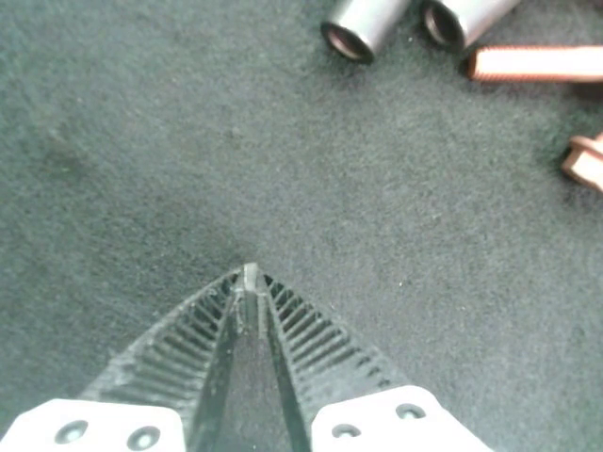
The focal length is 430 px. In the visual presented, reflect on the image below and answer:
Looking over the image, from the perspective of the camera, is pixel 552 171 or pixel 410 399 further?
pixel 552 171

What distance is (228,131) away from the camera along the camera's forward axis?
0.481 feet

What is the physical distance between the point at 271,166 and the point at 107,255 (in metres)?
0.06

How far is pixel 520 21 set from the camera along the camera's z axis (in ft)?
0.49

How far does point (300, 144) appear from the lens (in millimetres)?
147

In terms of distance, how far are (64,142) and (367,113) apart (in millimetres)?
103

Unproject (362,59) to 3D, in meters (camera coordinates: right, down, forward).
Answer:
(0.023, -0.052, 0.142)

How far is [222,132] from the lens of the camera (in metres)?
0.15

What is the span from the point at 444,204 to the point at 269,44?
8.2cm

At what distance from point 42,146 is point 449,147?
13.9cm

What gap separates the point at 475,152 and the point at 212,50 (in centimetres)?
9.7

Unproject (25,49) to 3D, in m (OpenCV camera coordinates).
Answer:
(-0.090, -0.057, 0.144)

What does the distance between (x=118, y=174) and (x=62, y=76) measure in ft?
0.12

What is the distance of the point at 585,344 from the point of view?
0.15m

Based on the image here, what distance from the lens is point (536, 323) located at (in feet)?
0.50

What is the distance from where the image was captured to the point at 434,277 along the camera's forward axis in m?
0.15

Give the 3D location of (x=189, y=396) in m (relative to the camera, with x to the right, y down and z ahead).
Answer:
(-0.020, 0.035, 0.085)

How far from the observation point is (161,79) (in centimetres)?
14.5

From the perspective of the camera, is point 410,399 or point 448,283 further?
point 448,283

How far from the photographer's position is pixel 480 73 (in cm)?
14.4

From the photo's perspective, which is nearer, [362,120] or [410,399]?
[410,399]
